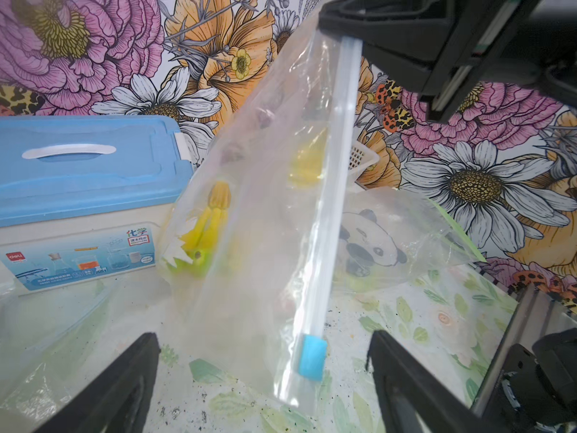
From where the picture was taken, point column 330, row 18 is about 16.2cm away.
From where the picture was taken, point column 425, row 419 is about 7.0cm away.
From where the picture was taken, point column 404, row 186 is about 79.3cm away.
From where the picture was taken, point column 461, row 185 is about 68.4cm away.
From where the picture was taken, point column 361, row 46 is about 16.1cm away.
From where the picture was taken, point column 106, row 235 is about 33.0cm away.
